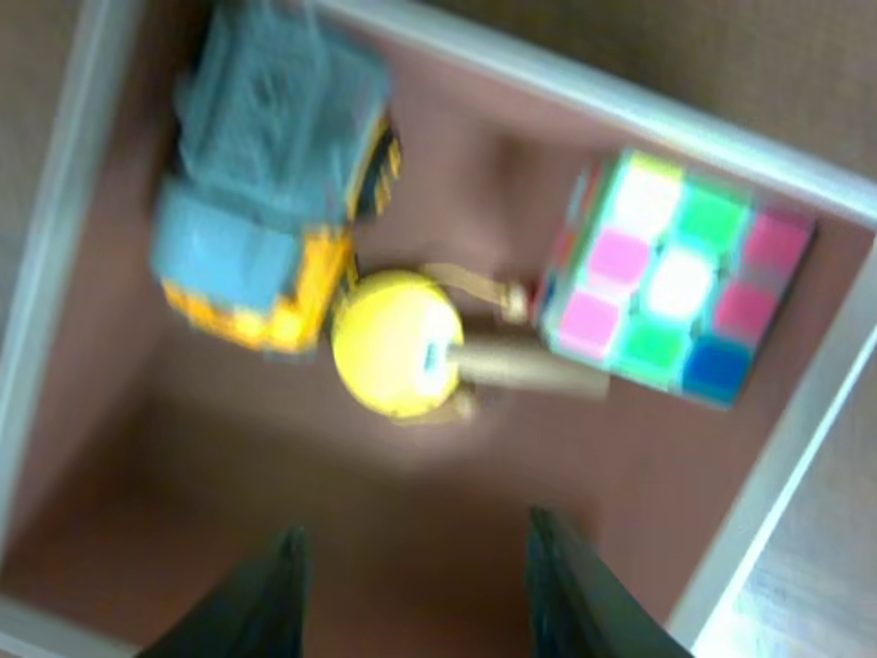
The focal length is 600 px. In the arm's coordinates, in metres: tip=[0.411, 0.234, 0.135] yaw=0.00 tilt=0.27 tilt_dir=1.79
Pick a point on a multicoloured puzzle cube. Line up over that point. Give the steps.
Multicoloured puzzle cube: at (680, 254)
Going straight down, the gripper lands at: (423, 363)
Error right in the picture ≈ 0.073 m
Error up in the picture ≈ 0.044 m
Picture right, in the arm's axes = (cos(yaw), sin(yaw)) = (cos(0.00), sin(0.00)) = (1.000, 0.000)
Picture up, in the arm's axes = (-sin(yaw), cos(yaw)) = (0.000, 1.000)
Move = error right * picture right + error up * picture up = 0.073 * (1.000, 0.000) + 0.044 * (0.000, 1.000) = (0.073, 0.044) m
Target = tip + move = (0.411, 0.234) + (0.073, 0.044) = (0.484, 0.278) m
Length of the move = sqrt(0.073^2 + 0.044^2) = 0.085 m
Lined up before moving (within 0.02 m)? 0.085 >= 0.02, so no
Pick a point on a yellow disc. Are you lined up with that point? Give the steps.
Yellow disc: at (395, 322)
Going straight down, the gripper lands at: (423, 363)
Error right in the picture ≈ -0.010 m
Error up in the picture ≈ 0.016 m
Picture right, in the arm's axes = (cos(yaw), sin(yaw)) = (cos(0.00), sin(0.00)) = (1.000, 0.000)
Picture up, in the arm's axes = (-sin(yaw), cos(yaw)) = (0.000, 1.000)
Move = error right * picture right + error up * picture up = -0.010 * (1.000, 0.000) + 0.016 * (0.000, 1.000) = (-0.010, 0.016) m
Target = tip + move = (0.411, 0.234) + (-0.010, 0.016) = (0.401, 0.250) m
Length of the move = sqrt((-0.010)^2 + 0.016^2) = 0.019 m
Lined up (within 0.02 m)? 0.019 < 0.02, so yes
